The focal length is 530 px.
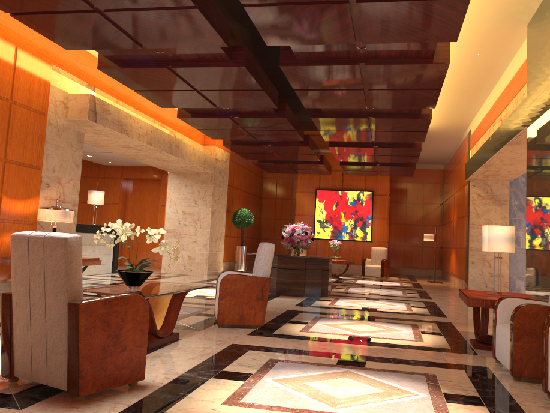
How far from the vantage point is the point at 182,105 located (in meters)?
9.36

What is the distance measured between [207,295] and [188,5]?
5.37 metres

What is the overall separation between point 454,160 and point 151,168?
9.34m

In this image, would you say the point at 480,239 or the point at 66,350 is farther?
the point at 480,239

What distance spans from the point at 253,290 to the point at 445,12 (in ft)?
11.5

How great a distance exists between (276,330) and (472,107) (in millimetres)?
8096

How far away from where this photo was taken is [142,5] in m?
5.33

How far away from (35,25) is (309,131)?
9.86m

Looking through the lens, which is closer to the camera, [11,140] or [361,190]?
[11,140]

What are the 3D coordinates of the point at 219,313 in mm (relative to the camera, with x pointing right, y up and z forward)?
(-610, -1165, 5882)

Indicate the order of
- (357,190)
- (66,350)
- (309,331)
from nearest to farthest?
(66,350), (309,331), (357,190)

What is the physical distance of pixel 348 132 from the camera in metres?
10.9

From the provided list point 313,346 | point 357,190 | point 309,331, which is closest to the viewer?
point 313,346

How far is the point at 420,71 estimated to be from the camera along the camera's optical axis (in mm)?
6826

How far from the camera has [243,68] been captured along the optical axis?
23.4ft

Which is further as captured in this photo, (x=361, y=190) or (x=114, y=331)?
(x=361, y=190)

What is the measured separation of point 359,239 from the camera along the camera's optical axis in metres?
18.0

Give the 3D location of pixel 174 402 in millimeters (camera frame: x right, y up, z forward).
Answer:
(-597, -1160, 3208)

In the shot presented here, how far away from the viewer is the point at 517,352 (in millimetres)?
4085

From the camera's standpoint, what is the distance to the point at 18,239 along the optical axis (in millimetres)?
3323

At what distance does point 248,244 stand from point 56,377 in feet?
53.5

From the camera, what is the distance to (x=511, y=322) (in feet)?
13.7

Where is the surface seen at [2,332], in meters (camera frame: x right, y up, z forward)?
(-1.72, -0.79, 3.43)
